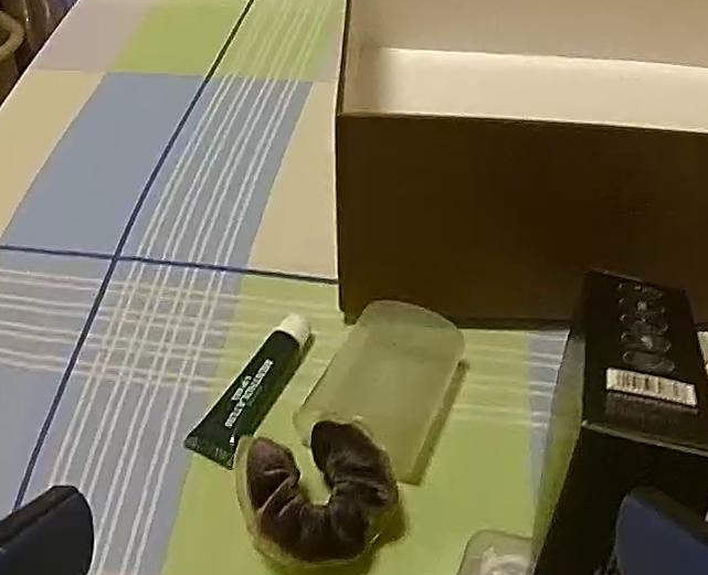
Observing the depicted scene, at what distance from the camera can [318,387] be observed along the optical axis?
35.3cm

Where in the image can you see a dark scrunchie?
(325, 488)

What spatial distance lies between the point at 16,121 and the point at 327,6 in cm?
25.0

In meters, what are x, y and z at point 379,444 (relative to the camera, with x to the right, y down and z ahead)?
(0.010, 0.063, 0.331)

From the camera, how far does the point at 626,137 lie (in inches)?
12.27

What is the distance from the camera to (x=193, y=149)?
1.611ft

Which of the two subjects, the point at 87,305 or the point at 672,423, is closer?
the point at 672,423

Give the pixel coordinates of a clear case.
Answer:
(386, 397)

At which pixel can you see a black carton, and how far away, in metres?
[629, 453], 0.218 metres

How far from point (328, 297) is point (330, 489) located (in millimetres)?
110

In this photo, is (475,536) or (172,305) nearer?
(475,536)

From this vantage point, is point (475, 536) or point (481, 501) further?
point (481, 501)

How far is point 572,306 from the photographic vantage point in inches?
15.28

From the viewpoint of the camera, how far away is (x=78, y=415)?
1.198 feet

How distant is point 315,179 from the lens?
1.553 feet

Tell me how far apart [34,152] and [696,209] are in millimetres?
387

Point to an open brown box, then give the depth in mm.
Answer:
[651,221], 344 mm

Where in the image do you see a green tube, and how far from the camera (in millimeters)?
(250, 394), 362 millimeters

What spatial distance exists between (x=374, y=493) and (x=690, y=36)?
1.359 ft

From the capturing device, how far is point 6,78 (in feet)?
5.202

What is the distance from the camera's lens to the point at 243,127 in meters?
0.505

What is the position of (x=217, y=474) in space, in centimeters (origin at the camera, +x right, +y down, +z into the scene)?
(-5.9, 8.0, 34.6)
